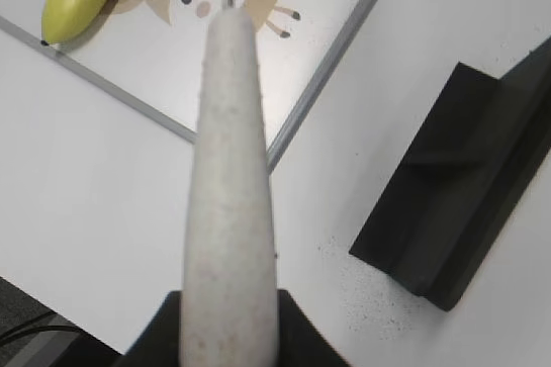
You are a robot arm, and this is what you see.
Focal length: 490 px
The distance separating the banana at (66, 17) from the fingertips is 13.5 in.
